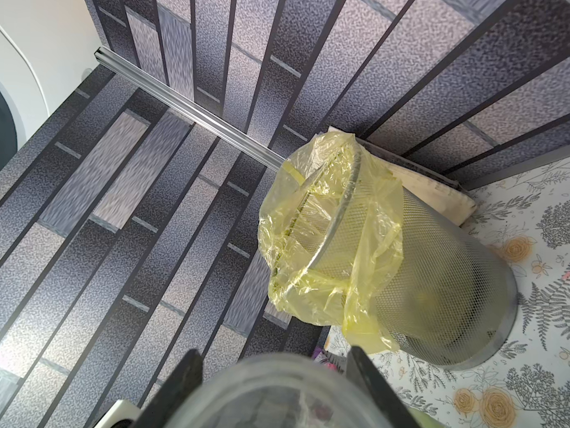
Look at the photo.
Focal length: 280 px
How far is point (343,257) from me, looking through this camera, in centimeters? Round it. ~31 cm
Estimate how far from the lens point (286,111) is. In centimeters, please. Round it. ~67 cm
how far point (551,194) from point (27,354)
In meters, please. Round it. ~1.02 m
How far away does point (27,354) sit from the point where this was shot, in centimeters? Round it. ~60 cm
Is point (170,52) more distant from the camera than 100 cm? no
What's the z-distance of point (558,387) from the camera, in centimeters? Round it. ~30 cm
